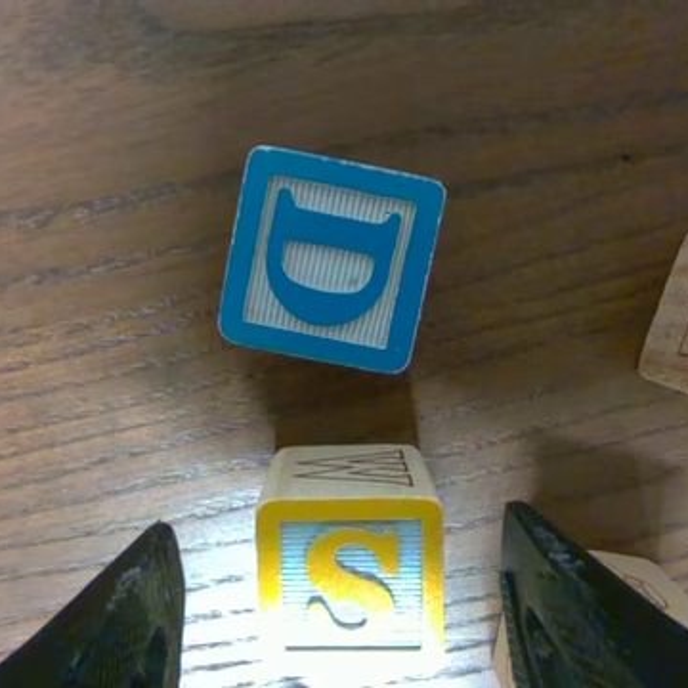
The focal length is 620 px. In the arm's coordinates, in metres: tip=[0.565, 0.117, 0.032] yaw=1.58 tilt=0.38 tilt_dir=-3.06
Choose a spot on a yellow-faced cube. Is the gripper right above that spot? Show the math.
Yellow-faced cube: pixel (352, 513)
Spot straight below the gripper: (321, 559)
Gap right in the picture ≈ 0.004 m
Gap up in the picture ≈ 0.007 m
Picture right, in the arm's axes = (cos(yaw), sin(yaw)) = (cos(1.58), sin(1.58)) = (-0.009, 1.000)
Picture up, in the arm's axes = (-sin(yaw), cos(yaw)) = (-1.000, -0.009)
Move = gap right * picture right + gap up * picture up = 0.004 * (-0.009, 1.000) + 0.007 * (-1.000, -0.009) = (-0.007, 0.004) m
New position = tip + move = (0.565, 0.117) + (-0.007, 0.004) = (0.558, 0.121) m
Length of the move = sqrt((-0.007)^2 + 0.004^2) = 0.008 m
Lined up (within 0.02 m)? 0.008 < 0.02, so yes
